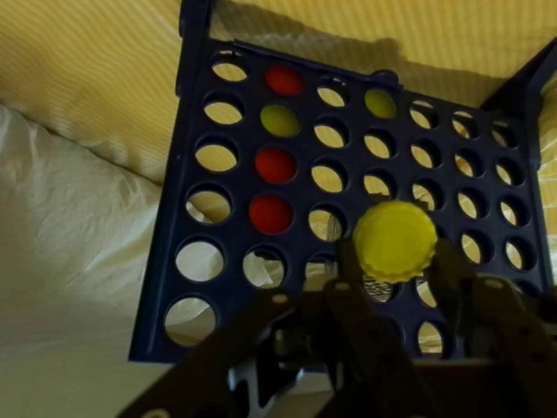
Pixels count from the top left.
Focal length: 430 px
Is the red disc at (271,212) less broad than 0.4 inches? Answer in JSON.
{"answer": false}
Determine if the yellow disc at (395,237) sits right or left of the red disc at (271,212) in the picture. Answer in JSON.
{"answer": "right"}
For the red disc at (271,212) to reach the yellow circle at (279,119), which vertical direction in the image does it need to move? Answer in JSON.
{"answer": "up"}
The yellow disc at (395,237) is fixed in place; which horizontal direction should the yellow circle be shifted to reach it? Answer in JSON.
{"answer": "right"}
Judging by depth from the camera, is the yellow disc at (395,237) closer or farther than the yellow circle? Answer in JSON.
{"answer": "closer"}
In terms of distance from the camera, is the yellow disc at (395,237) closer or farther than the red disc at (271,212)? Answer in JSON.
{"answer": "closer"}
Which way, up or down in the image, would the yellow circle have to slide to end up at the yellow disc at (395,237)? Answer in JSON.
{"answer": "down"}
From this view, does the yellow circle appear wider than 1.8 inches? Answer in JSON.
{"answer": false}
